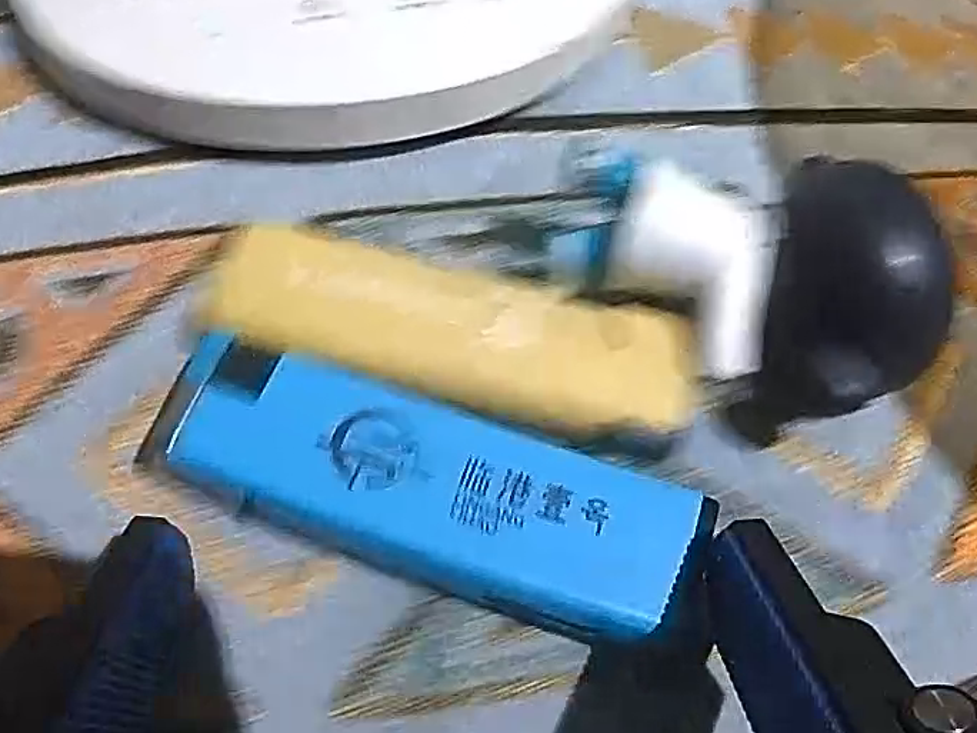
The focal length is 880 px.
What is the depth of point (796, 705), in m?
0.081
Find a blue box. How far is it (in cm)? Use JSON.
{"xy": [519, 523], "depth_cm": 11.7}
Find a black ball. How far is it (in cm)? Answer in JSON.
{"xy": [860, 285], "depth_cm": 12.4}
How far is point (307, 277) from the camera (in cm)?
13.9
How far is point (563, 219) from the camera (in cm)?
16.5
